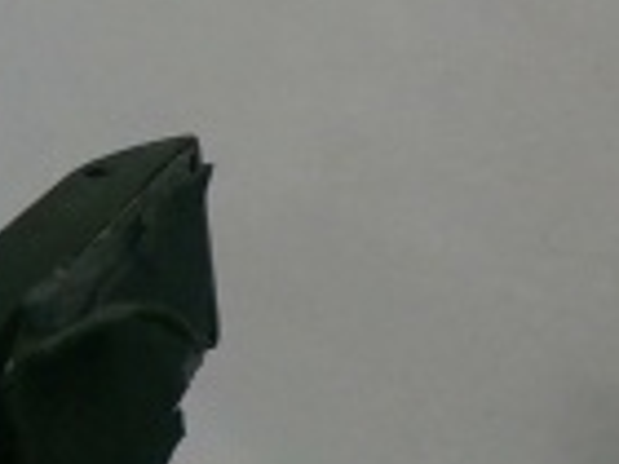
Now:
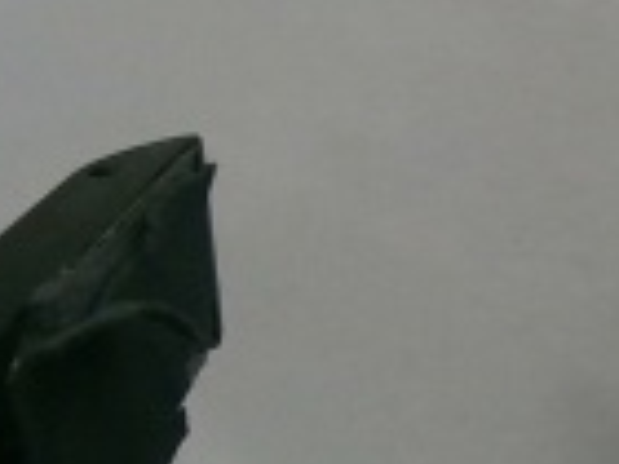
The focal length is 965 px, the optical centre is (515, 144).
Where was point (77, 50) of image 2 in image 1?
[101, 42]
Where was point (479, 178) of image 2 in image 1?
[502, 174]
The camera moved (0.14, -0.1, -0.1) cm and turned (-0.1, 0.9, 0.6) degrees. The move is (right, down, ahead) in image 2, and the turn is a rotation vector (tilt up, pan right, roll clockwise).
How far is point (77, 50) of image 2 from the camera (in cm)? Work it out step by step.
In image 1: (101, 42)
Lens distortion: small
Without the rotation = (101, 42) rotated by (0.1, -0.9, -0.6) degrees = (82, 44)
Disparity in y = 44 - 50 = -6 px, too small to triangulate
Depth by eye ≈ 19.5 cm
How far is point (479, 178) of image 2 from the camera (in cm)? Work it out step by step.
In image 1: (502, 174)
Lens distortion: small
Without the rotation = (502, 174) rotated by (0.1, -0.9, -0.6) degrees = (487, 173)
Disparity in x = 487 - 479 = 8 px, too small to triangulate
Depth by eye ≈ 17.7 cm
